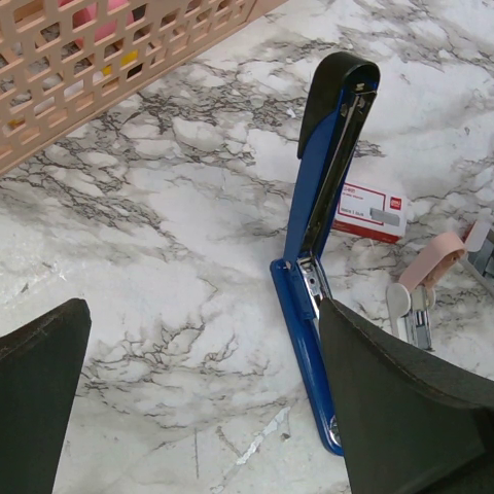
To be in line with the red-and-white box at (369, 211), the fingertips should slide 124 mm right.
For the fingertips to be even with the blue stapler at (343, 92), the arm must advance 120 mm.
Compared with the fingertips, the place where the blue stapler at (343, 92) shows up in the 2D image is higher.
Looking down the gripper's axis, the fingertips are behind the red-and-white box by 170 mm.
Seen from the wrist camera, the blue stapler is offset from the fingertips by 67 mm right.
